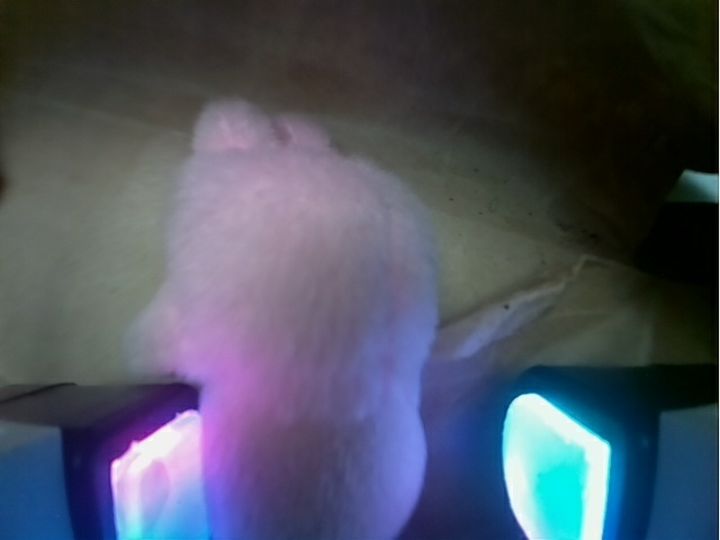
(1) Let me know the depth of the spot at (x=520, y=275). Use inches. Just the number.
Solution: 3.1
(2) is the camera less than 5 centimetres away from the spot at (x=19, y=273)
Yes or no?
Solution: No.
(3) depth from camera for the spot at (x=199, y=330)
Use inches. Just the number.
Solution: 2.8
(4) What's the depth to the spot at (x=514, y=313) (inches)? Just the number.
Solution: 3.1
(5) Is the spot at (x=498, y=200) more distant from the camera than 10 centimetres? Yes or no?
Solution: No.
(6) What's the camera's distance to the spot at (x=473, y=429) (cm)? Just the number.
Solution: 7.7
